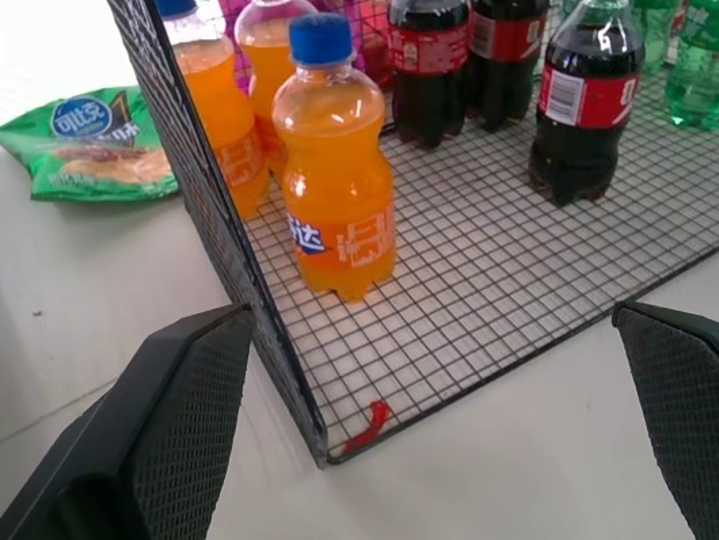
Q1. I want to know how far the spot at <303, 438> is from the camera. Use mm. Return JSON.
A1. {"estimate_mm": 282}

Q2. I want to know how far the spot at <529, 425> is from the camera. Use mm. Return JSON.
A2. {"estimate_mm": 269}

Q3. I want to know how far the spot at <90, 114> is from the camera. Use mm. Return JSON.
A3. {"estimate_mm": 517}

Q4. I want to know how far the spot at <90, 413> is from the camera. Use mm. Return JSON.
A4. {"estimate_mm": 67}

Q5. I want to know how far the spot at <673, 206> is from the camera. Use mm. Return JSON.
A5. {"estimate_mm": 378}

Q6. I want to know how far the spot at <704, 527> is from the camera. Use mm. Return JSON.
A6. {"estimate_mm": 74}

